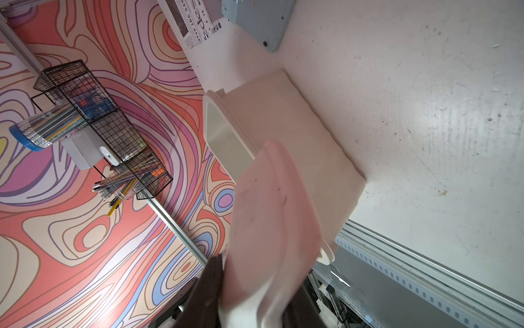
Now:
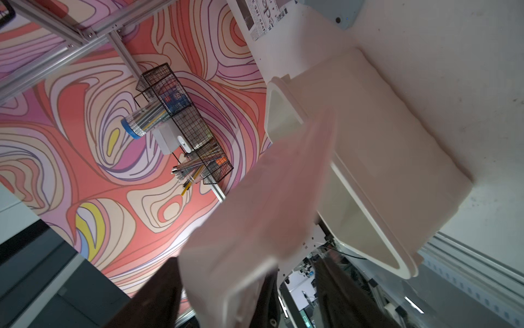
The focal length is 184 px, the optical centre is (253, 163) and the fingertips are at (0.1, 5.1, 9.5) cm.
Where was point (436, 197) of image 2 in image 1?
[344, 194]
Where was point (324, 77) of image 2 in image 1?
[255, 94]
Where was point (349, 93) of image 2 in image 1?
[277, 109]
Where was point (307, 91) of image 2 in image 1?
[241, 106]
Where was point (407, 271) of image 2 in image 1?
[327, 258]
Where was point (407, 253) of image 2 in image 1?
[326, 244]
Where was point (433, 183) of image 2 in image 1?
[341, 183]
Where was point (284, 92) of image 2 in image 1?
[219, 105]
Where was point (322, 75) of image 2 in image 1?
[254, 92]
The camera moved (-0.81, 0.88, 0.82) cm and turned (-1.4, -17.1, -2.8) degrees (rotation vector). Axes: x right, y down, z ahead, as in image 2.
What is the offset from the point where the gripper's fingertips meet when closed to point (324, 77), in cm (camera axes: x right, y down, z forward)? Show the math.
Same point in image 1: (255, 94)
Lens distortion: small, but non-square pixels can throw off triangulation
Depth ≈ 25.7 cm
Right of the camera ≈ 10.0 cm
Down from the camera ≈ -11.3 cm
From the fingertips = (right, down, depth) - fingertips = (10.0, -11.3, 25.7) - (0.1, 5.1, 9.5) = (9.9, -16.4, 16.2) cm
Between the fingers? no
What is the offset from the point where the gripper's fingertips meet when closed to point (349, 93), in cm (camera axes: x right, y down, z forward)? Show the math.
Same point in image 1: (277, 109)
Lens distortion: small
Without the rotation = (277, 109) rotated by (1.4, 17.1, 2.8) degrees = (341, 102)
Shift in y = 102 - 93 = 9 px, too small to triangulate
Depth ≈ 25.4 cm
Right of the camera ≈ 13.3 cm
Down from the camera ≈ -9.1 cm
From the fingertips = (right, down, depth) - fingertips = (13.3, -9.1, 25.4) - (0.1, 5.1, 9.5) = (13.2, -14.2, 15.9) cm
Between the fingers? no
